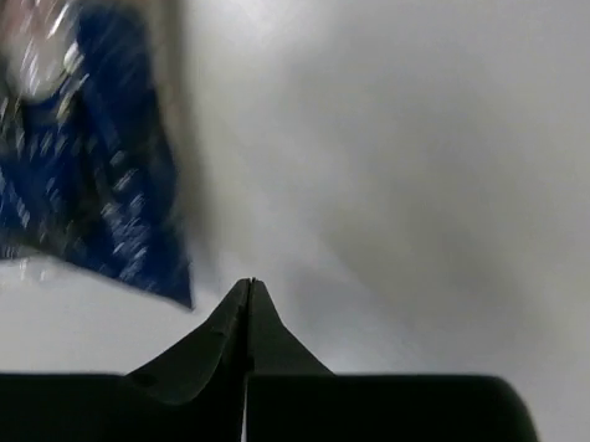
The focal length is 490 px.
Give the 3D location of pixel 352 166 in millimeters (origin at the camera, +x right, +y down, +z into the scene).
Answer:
(20, -19, 178)

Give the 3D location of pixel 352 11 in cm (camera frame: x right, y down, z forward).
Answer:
(1.9, -6.9, 16.2)

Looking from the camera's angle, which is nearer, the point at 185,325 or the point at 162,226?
the point at 162,226

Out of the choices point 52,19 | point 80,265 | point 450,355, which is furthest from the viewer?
point 450,355

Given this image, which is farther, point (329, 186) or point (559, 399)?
point (559, 399)

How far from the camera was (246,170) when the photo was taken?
0.18 metres

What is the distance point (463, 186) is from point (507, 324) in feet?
0.20

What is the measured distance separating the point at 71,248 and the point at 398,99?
0.12m

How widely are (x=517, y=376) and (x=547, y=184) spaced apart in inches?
3.17

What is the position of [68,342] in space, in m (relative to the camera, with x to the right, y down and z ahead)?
(-0.100, 0.054, 0.210)

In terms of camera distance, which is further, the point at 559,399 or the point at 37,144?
the point at 559,399

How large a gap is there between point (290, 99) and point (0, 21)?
91 mm

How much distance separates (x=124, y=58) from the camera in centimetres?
14.2

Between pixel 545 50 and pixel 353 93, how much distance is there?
63mm

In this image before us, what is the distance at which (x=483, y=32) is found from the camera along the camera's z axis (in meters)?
0.16

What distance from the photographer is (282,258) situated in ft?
0.63

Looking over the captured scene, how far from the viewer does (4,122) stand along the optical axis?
14.4 centimetres

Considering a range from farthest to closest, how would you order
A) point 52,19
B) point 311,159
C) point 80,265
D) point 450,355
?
1. point 450,355
2. point 311,159
3. point 80,265
4. point 52,19

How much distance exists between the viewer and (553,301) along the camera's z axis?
190 mm

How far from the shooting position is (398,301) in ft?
0.64

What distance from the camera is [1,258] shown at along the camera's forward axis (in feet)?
0.57

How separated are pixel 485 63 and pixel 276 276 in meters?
0.11

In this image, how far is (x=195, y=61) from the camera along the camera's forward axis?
169mm
